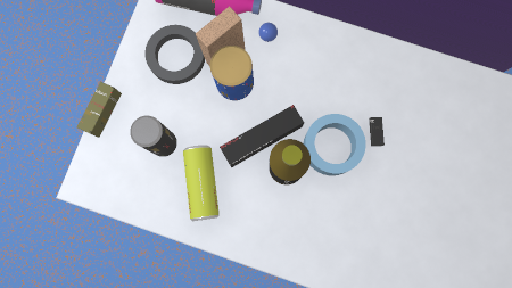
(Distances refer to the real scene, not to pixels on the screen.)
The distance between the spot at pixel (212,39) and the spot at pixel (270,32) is 16.1 cm.
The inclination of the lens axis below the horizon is 81 deg.
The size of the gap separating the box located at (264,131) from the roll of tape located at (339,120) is 1.3 cm.
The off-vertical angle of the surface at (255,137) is 90 deg.
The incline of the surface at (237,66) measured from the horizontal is 0 deg.
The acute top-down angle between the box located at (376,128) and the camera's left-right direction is 88 deg.
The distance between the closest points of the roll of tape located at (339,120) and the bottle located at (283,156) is 0.7 cm.
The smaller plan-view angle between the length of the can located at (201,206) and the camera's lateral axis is 82 deg.
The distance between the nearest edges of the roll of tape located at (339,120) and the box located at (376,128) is 2.1 cm.
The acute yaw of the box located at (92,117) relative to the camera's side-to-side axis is 66 deg.
